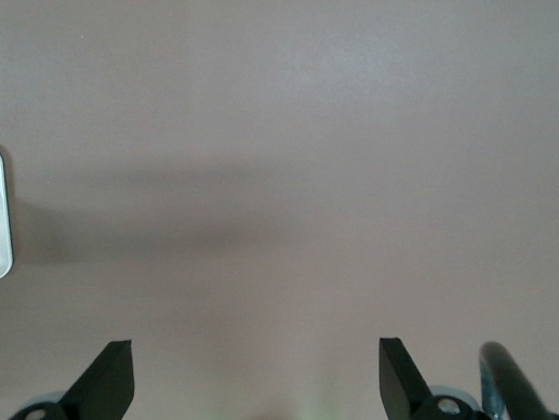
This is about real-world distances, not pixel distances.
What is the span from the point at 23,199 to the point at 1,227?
0.181ft

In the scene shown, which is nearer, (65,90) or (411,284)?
(65,90)

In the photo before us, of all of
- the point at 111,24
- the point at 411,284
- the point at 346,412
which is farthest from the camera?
the point at 346,412

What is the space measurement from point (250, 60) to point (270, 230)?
256mm

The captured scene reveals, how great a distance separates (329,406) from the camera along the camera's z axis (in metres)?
0.735

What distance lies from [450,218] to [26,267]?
0.679 metres

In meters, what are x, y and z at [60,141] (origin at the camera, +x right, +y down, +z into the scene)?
(-0.330, -0.104, 0.626)

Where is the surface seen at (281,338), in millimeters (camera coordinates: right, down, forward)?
(4, 212, 703)

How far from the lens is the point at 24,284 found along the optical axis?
0.682 meters

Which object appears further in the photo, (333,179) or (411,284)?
(411,284)

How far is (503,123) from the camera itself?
0.615m

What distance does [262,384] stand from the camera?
72.5 centimetres

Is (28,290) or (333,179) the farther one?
(28,290)

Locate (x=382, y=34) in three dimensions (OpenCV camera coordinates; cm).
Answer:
(14.7, -25.2, 58.6)

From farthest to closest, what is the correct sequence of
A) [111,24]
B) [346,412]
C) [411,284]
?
[346,412] > [411,284] > [111,24]

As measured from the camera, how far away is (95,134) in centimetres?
62.3

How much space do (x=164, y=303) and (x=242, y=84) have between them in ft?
1.212

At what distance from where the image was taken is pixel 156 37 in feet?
1.935

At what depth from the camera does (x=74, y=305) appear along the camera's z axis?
69.1cm

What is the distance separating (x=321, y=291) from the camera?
2.239 ft

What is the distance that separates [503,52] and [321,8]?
0.272 metres

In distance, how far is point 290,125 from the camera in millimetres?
618

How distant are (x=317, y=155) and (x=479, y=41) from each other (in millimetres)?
285
